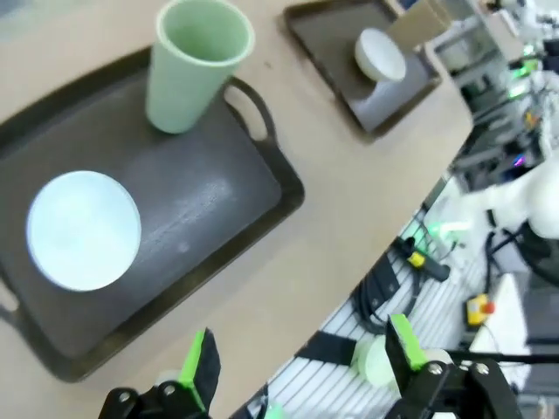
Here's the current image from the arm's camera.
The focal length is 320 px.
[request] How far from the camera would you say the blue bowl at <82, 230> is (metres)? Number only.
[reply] 0.257
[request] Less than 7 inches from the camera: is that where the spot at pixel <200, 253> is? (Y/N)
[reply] N.
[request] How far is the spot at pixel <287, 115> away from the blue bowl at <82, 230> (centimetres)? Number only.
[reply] 35.1
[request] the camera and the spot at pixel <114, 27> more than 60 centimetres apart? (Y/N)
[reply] N.
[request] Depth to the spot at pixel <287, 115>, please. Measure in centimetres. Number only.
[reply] 48.8
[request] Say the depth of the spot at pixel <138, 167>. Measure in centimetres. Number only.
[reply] 35.1
